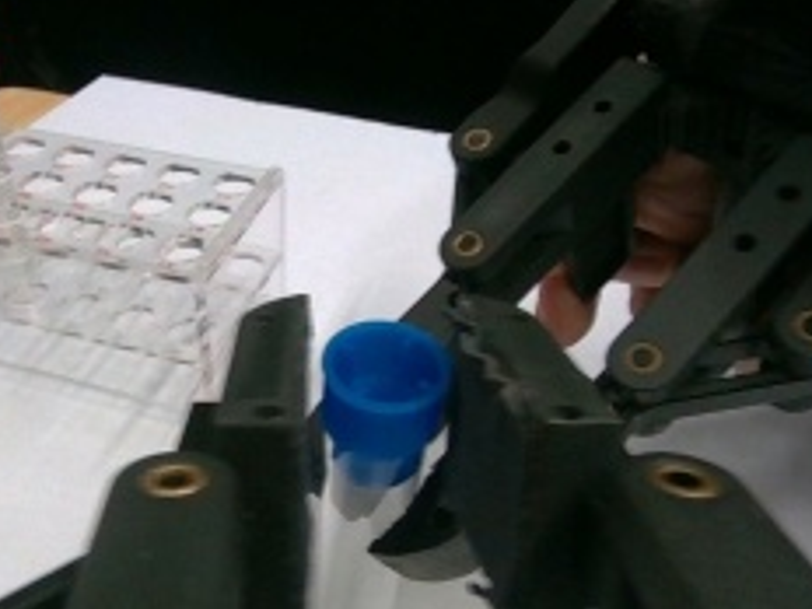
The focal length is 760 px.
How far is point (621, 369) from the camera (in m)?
0.11
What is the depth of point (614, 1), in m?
0.14
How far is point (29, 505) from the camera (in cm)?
26.6
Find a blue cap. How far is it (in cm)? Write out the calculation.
Pixel: (386, 362)
Edges: (386, 323), (386, 460)
Size in pixels = 460 - 323 = 137 px
Physical size: about 1.7 cm
Depth = focal length * physical size / size in pixels = 760 * 1.7 / 137 = 9.4 cm
